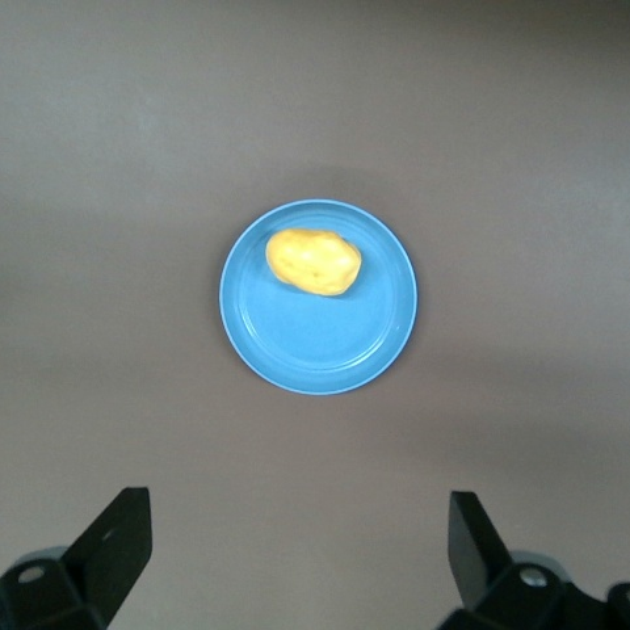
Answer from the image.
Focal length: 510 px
Is the miss distance between the gripper's straight path and the light-blue plate at (320, 348) at most 4 centimeters? Yes or no?
Answer: yes
Would the gripper's straight-line trajectory pass within 4.3 centimeters of the potato at (313, 259)? Yes or no?
Answer: no
